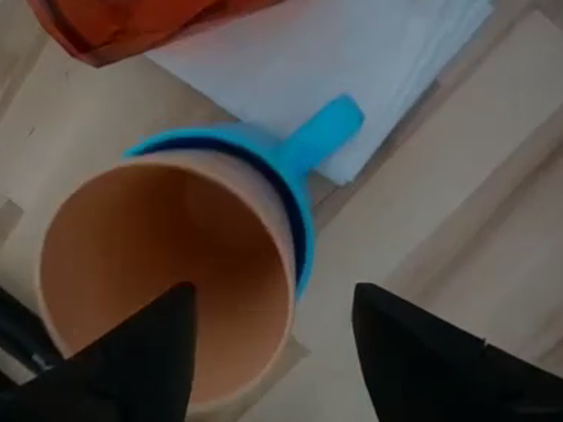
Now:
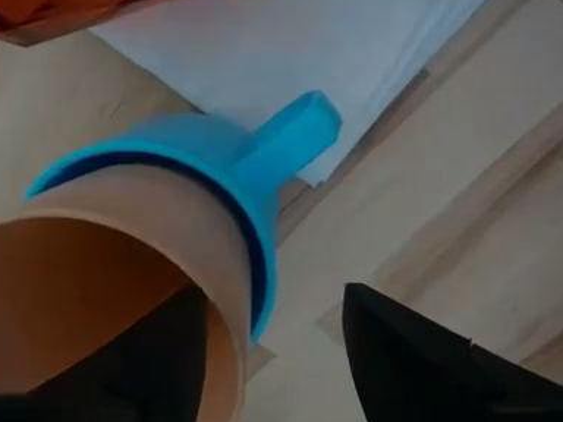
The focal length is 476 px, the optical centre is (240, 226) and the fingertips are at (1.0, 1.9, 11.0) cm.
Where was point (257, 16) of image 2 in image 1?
[289, 40]
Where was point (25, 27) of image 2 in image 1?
[103, 48]
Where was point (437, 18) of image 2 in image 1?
[445, 33]
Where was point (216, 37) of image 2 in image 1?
[254, 58]
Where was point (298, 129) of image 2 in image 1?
[330, 119]
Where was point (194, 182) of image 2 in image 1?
[245, 163]
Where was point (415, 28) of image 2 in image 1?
[427, 40]
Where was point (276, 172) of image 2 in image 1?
[312, 156]
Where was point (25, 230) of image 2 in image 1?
[103, 200]
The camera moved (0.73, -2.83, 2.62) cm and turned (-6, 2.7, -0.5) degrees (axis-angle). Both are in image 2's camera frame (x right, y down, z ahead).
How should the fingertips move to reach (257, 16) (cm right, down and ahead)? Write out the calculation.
In image 1: (289, 40)
Lens distortion: small
Corrected for the turn = (289, 40) rotated by (6, -2.7, 0.5) degrees = (270, -19)
Shift in y = -19 - 16 = -35 px
Pixels from centre = -19 - 226 = -245 px
Depth = (focal length * move down - pixels from centre * move ahead) / shift = (476 * (-2.83) - (-245) * 2.62) / (-35) = (-1347.08 - (-641.9)) / (-35) = -705.18 / (-35) = 20.1 cm
Right of the camera = (x - centre x) * depth / focal length = (257 - 240) * 20.1 / 476 = 0.7 cm
Down from the camera = (y - centre y) * depth / focal length = (16 - 226) * 20.1 / 476 = -8.9 cm
Offset = (right, down, depth) - fingertips = (0.7, -8.9, 20.1) - (1.0, 1.9, 11.0) = (-0.3, -10.8, 9.1) cm
Would the fingertips close on that exact spot? no
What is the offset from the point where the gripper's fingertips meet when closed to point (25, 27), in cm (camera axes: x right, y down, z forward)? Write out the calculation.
In image 1: (103, 48)
Lens distortion: small
Corrected for the turn = (103, 48) rotated by (6, -2.7, 0.5) degrees = (73, -16)
Shift in x = 73 - 25 = 48 px
Pixels from centre = 73 - 240 = -167 px
Depth = (focal length * move right - pixels from centre * move ahead) / shift = (476 * 0.73 - (-167) * 2.62) / 48 = (347.48 - (-437.54)) / 48 = 785.02 / 48 = 16.4 cm
Right of the camera ≈ -7.5 cm
Down from the camera ≈ -7.0 cm
Offset = (right, down, depth) - fingertips = (-7.5, -7.0, 16.4) - (1.0, 1.9, 11.0) = (-8.5, -8.9, 5.4) cm
Would the fingertips close on that exact spot? no
